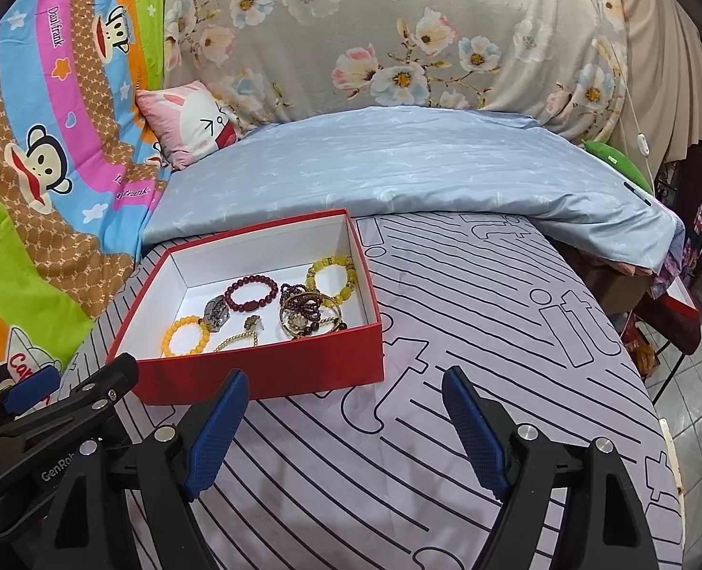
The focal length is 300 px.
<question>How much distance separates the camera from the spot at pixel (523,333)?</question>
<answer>It's about 0.239m away.</answer>
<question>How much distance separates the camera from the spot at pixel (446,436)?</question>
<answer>It's about 0.183m away.</answer>
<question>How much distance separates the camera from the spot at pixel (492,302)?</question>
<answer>It's about 0.275m away.</answer>
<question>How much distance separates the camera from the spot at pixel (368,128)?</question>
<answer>It's about 0.861m away.</answer>
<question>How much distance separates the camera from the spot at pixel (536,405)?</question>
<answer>It's about 0.183m away.</answer>
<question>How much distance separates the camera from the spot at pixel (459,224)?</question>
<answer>It's about 0.402m away.</answer>
